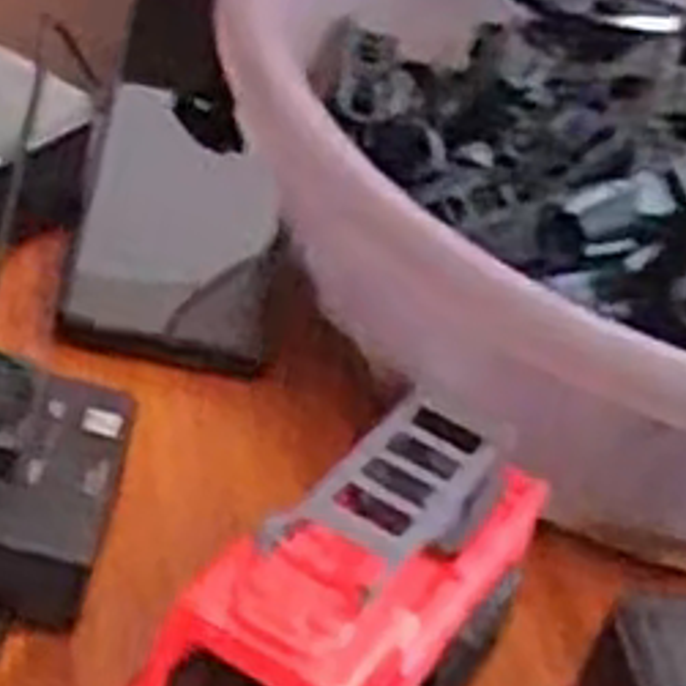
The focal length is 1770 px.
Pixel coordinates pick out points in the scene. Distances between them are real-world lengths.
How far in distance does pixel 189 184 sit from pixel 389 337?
249 millimetres

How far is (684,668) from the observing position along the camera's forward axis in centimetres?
48.9

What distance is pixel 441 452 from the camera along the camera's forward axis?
1.553 ft

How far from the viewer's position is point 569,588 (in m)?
0.58

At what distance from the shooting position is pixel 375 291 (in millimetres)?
524

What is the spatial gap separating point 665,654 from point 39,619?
17.4cm

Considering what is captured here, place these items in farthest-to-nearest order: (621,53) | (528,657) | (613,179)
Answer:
1. (621,53)
2. (613,179)
3. (528,657)

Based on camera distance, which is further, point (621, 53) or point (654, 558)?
point (621, 53)

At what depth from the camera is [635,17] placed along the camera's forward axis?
2.329 ft

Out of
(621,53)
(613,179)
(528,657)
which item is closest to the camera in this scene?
(528,657)

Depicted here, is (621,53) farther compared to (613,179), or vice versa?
(621,53)

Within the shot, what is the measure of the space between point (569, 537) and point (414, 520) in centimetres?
13.0

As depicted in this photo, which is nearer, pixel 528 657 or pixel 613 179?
pixel 528 657

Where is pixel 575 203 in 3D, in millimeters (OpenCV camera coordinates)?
(76, -46, 598)

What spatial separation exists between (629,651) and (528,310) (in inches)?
3.79

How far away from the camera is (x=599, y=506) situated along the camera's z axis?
1.810ft

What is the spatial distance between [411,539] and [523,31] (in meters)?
0.33

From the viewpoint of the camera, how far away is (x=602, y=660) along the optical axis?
494 mm

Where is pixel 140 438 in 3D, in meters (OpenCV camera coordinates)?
(-0.069, 0.033, 0.597)

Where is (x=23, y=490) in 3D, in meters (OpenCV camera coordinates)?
(-0.092, 0.043, 0.503)

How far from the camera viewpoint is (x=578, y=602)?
575mm

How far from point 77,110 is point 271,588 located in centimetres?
26.9

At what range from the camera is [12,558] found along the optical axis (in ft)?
1.61
